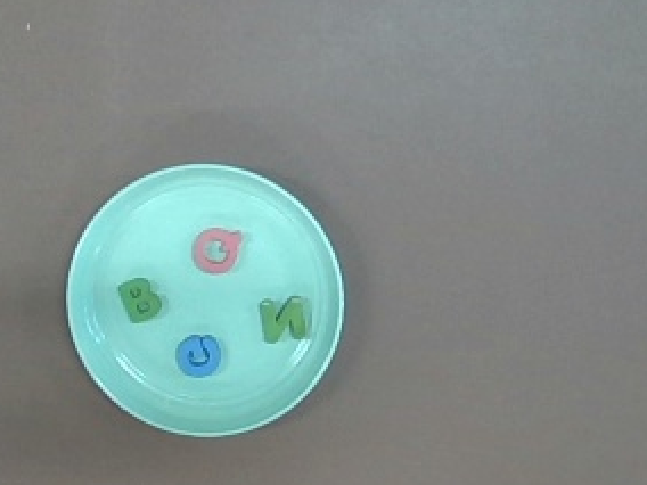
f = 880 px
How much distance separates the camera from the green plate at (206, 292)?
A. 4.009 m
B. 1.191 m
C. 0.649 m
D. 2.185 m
C
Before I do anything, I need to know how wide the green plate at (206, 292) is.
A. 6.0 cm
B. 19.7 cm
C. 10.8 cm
B
